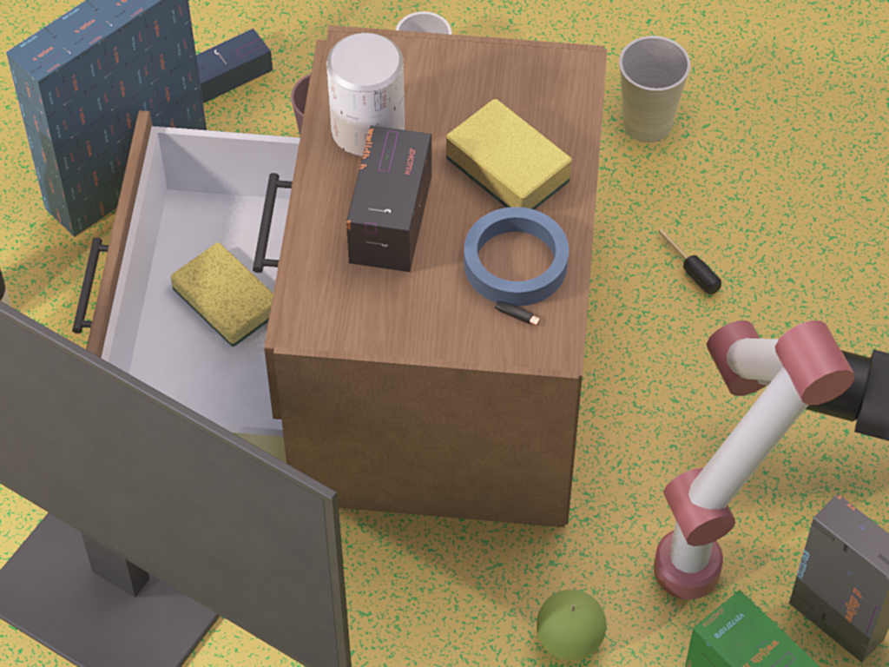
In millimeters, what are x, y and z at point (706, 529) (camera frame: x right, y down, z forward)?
(255, 190, 2170)

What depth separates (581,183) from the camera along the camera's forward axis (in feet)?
7.272

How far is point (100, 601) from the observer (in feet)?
7.467

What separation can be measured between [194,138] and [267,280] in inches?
6.99

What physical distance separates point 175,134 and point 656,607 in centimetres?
74.4

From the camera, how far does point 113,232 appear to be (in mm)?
2371

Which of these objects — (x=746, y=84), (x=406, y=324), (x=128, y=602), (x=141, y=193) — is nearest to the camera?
(x=406, y=324)

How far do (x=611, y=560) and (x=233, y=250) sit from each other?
0.564 m

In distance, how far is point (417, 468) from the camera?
89.03 inches

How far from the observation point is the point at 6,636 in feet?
7.433

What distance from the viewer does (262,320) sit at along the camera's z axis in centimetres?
245.0

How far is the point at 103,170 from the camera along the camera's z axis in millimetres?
2496

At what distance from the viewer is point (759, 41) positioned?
2.701 meters

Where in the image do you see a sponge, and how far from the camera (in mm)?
(508, 157), 2188 mm

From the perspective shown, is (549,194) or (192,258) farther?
(192,258)

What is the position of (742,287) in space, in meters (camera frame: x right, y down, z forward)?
(0.334, -0.051, 2.502)

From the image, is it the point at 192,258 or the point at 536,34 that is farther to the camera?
the point at 536,34

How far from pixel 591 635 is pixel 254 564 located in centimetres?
39.3

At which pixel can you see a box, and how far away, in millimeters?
(846,577), 2160 millimeters
